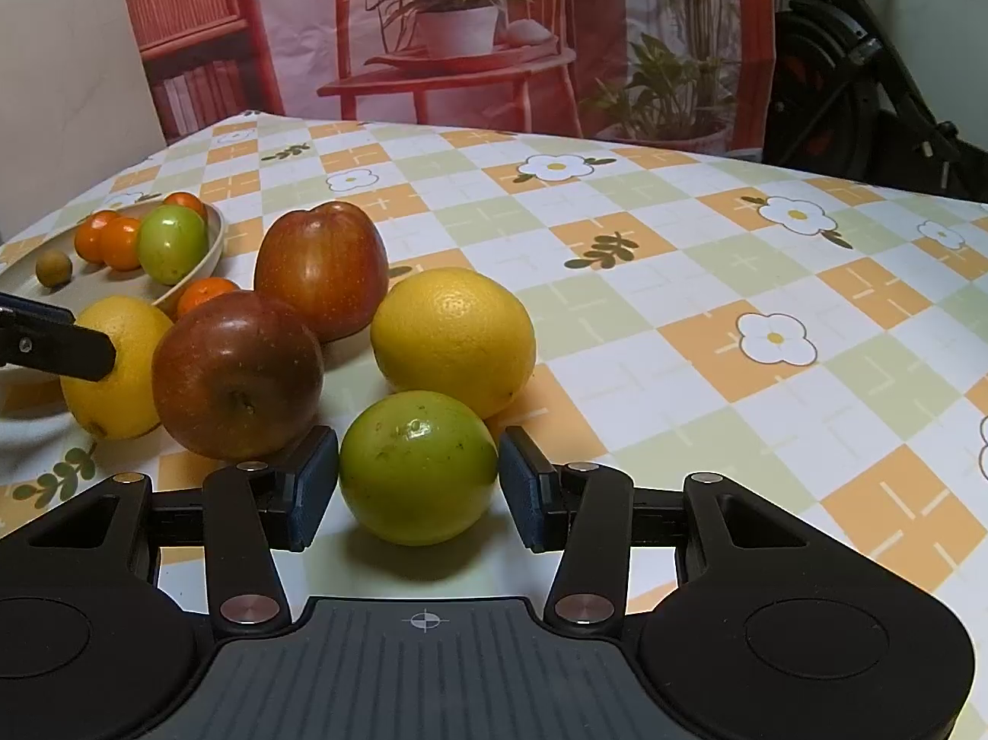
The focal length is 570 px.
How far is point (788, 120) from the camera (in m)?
1.06
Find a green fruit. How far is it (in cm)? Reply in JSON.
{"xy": [418, 465], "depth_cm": 13.3}
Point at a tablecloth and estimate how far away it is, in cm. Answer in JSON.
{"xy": [710, 310], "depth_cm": 24.4}
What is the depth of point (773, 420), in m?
0.18
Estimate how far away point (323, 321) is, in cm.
24.3
